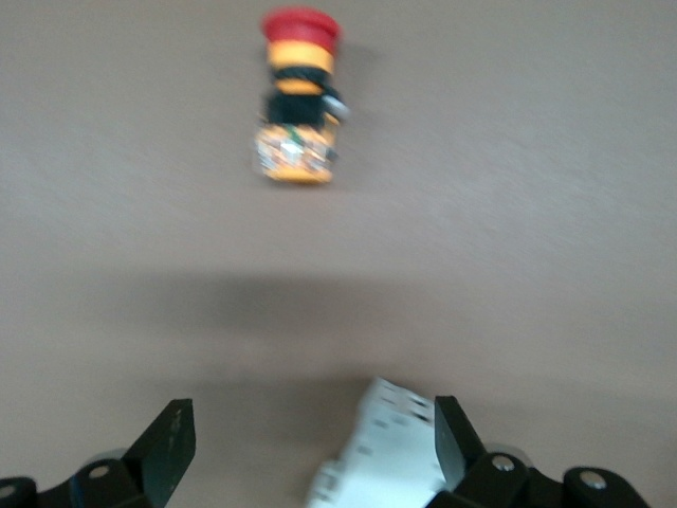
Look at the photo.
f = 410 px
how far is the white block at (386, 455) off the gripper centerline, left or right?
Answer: 3.2 cm to the right
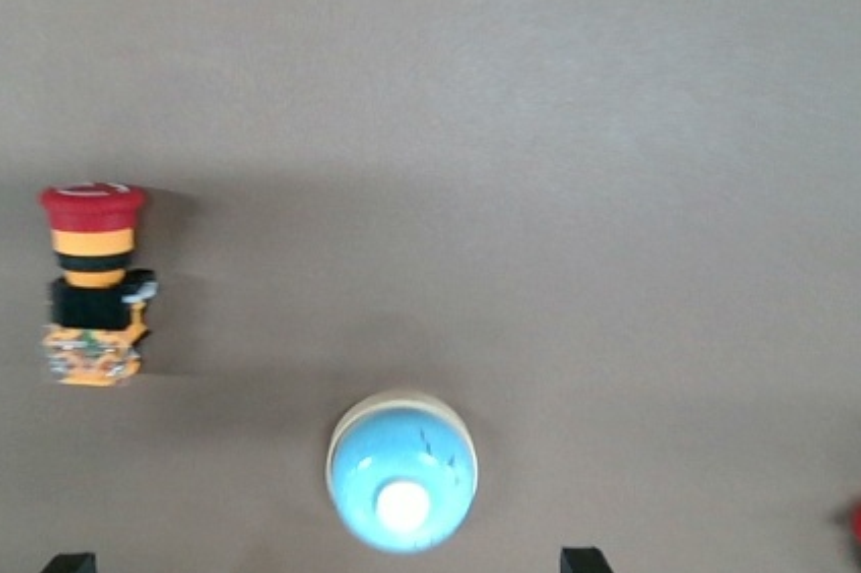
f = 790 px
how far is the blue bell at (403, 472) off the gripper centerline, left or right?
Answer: 2.1 cm to the right
